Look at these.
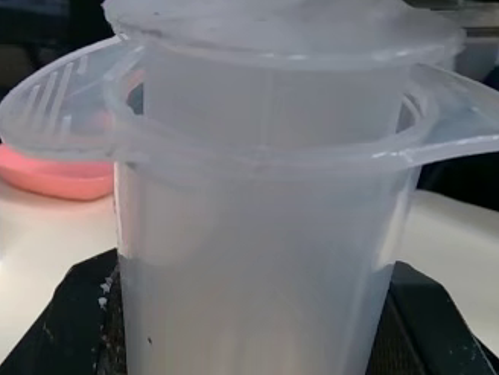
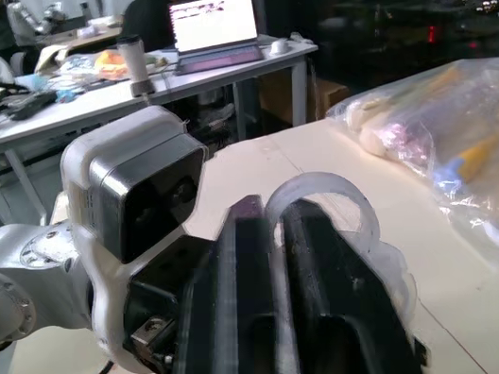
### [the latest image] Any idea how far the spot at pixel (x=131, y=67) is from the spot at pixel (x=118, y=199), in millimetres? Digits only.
1364

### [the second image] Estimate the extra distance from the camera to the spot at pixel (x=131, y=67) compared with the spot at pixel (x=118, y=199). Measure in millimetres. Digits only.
1234

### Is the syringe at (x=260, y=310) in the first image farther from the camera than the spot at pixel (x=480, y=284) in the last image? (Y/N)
N

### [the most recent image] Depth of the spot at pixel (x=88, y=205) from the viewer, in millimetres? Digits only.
123

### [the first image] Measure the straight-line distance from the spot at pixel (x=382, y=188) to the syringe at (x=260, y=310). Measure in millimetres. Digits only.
19

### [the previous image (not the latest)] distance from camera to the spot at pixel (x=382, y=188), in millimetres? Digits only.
67

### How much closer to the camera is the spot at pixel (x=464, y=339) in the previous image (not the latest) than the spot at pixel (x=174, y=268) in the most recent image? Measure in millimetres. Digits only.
84

